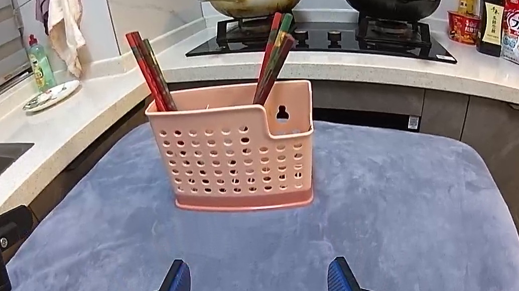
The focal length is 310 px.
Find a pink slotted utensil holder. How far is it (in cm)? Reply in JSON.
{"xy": [230, 153], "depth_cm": 35.3}
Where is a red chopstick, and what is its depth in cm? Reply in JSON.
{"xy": [130, 37], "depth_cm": 32.5}
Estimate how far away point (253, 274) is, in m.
0.327
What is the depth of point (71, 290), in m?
0.320
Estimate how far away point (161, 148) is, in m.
0.362
